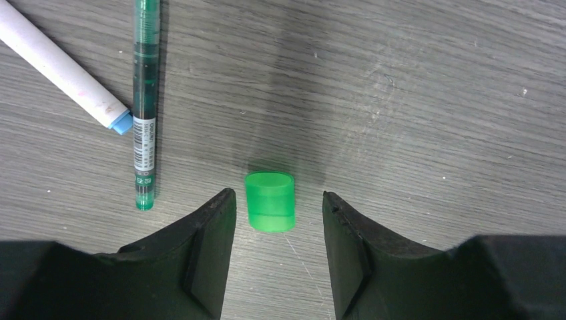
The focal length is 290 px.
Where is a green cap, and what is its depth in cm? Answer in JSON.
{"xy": [269, 185], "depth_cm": 13.6}
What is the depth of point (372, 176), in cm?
15.6
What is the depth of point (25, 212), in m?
0.179
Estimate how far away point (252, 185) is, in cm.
13.7
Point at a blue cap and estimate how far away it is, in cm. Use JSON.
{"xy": [123, 123], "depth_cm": 13.4}
